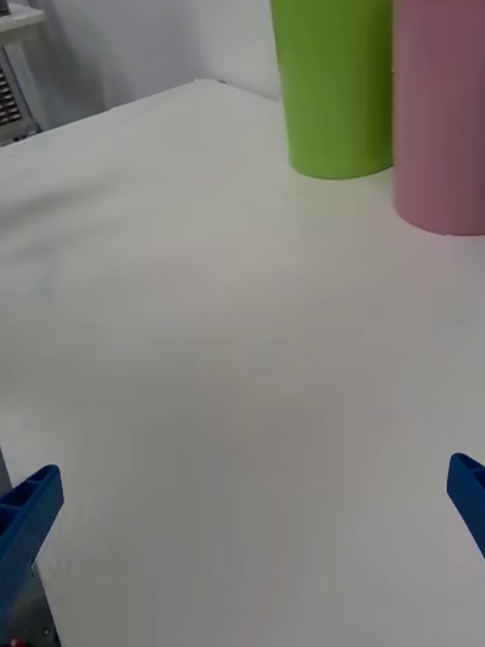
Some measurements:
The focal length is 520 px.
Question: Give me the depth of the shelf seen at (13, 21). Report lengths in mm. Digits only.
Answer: 1445

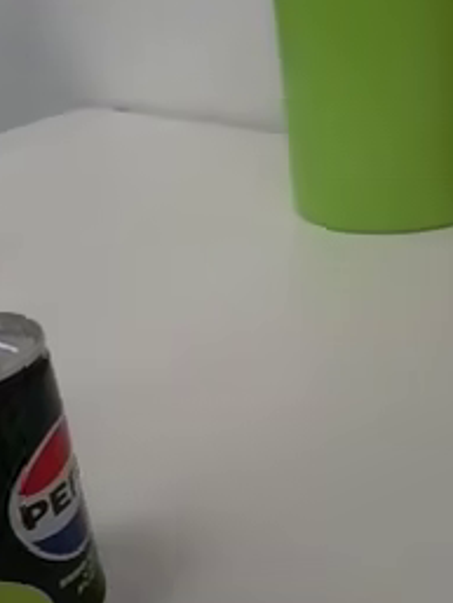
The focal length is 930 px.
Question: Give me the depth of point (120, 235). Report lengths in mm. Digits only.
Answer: 671

